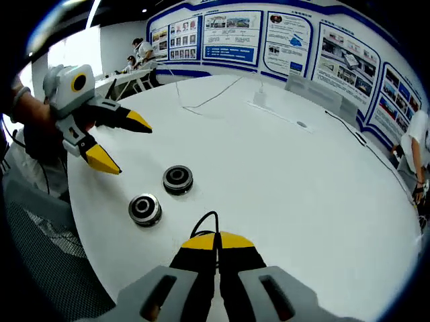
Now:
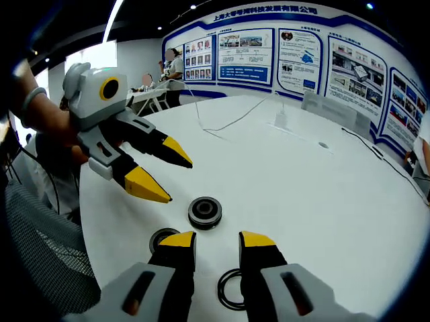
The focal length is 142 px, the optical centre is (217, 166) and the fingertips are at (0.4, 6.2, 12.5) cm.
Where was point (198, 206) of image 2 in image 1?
[171, 174]
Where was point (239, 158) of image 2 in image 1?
[214, 132]
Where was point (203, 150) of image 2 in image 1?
[180, 125]
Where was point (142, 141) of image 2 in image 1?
[110, 118]
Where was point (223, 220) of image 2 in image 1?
[194, 186]
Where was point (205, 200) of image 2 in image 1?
[178, 168]
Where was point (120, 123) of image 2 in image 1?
[92, 106]
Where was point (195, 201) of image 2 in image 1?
[169, 169]
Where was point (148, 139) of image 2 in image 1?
[115, 115]
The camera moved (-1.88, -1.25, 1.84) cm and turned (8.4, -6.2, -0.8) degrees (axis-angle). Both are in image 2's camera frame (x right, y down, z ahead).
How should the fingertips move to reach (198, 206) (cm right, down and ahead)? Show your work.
Match in image 1: (171, 174)
Lens distortion: too large to triangulate
Depth ≈ 16.7 cm
Right of the camera ≈ -2.3 cm
Down from the camera ≈ 5.0 cm
Offset = (right, down, depth) − fingertips = (-2.3, 5.0, 16.7) − (0.4, 6.2, 12.5) = (-2.7, -1.2, 4.2) cm
Between the fingers? no
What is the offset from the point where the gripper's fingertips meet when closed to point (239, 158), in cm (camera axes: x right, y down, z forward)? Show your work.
Match in image 1: (214, 132)
Lens distortion: small
Without the rotation = (214, 132) rotated by (-8.4, 6.2, 0.8) degrees = (230, 153)
Shift in x = 230 − 239 = -9 px, too small to triangulate
Depth ≈ 29.4 cm
Right of the camera ≈ 4.6 cm
Down from the camera ≈ -1.5 cm
Offset = (right, down, depth) − fingertips = (4.6, -1.5, 29.4) − (0.4, 6.2, 12.5) = (4.2, -7.7, 16.9) cm
Between the fingers? no
